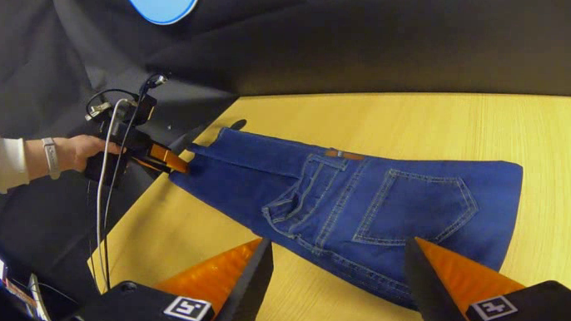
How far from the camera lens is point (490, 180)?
0.234 metres

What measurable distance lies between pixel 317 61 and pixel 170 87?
55.1cm

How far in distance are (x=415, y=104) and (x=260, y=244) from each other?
0.431 metres

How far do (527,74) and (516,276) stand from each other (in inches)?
13.90

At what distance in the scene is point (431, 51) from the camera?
34.3cm

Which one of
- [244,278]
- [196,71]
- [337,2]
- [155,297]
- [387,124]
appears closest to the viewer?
[155,297]

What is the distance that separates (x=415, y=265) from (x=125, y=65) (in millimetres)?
1055

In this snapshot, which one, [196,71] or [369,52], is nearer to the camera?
[369,52]

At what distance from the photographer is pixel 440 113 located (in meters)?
0.403

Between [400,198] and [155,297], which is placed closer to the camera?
[155,297]

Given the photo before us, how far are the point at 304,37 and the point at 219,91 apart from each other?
0.382 metres

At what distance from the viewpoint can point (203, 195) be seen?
51.1 centimetres

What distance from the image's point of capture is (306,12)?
374 mm

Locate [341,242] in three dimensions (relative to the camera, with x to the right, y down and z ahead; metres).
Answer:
(0.060, 0.106, 0.282)

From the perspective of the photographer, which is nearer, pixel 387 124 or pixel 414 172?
pixel 414 172

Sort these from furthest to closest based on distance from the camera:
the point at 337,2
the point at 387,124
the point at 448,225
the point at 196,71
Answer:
the point at 196,71 → the point at 387,124 → the point at 337,2 → the point at 448,225

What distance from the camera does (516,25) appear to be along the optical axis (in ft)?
0.701

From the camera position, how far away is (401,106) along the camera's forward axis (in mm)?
463

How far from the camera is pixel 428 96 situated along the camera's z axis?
441 millimetres

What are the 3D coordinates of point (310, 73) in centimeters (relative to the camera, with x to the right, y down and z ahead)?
(4.9, -20.9, 53.7)

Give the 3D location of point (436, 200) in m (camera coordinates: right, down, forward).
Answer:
(0.163, 0.055, 0.257)

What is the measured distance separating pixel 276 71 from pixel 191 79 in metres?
0.306

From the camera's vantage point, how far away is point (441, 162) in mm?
286
